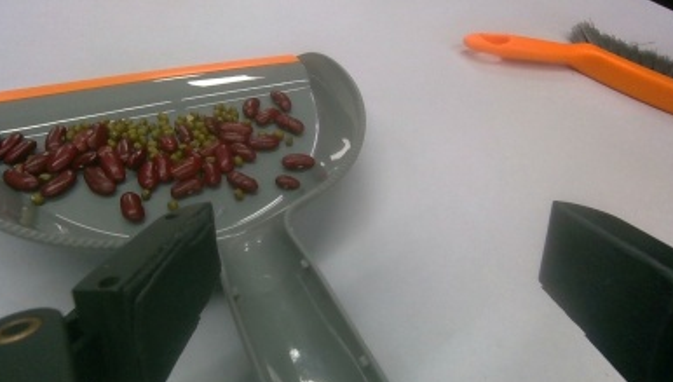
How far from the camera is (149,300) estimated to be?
62 millimetres

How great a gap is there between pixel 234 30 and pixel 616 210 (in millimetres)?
279

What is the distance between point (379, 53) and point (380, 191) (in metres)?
0.14

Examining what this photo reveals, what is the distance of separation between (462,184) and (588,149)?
0.11 m

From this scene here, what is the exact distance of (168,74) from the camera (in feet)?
0.72

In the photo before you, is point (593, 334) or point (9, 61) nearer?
point (593, 334)

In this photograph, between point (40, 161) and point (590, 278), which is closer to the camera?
point (590, 278)

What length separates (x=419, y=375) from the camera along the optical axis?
137 millimetres

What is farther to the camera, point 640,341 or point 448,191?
point 448,191

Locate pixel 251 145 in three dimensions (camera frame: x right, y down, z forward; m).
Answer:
(-0.044, -0.024, 0.198)

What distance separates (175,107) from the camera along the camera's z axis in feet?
0.68

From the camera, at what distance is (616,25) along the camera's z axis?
16.74 inches

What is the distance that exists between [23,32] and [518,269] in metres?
0.32

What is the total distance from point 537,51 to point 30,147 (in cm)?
34.6

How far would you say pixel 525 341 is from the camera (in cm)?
15.2

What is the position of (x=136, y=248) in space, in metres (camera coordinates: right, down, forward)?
(-0.037, 0.011, 0.070)

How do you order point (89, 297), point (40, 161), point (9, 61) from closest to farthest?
point (89, 297), point (40, 161), point (9, 61)

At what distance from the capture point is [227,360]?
0.427 feet

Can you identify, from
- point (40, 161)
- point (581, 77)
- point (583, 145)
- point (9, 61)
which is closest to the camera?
point (40, 161)

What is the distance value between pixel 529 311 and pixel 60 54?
0.29 m

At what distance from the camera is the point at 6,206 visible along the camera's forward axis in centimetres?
15.4

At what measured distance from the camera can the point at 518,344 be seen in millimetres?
151

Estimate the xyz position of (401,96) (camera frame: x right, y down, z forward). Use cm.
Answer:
(4.5, -6.4, 25.8)
